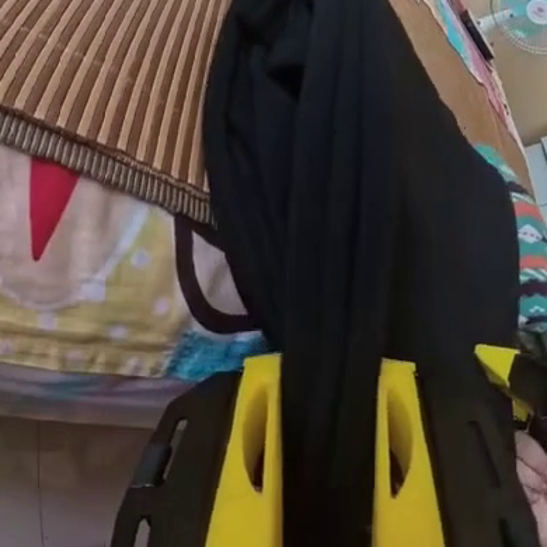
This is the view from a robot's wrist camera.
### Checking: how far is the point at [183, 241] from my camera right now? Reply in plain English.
Roughly 19.7 cm from the viewpoint.

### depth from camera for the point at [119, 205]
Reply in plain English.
It's roughly 17.6 cm from the lens.

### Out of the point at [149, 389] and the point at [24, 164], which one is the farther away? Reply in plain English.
It would be the point at [149, 389].

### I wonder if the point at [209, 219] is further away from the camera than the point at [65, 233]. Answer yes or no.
Yes.

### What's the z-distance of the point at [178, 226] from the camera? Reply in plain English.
Depth: 19.6 cm.

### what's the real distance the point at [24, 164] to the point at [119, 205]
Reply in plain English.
Best guess: 4.7 cm.

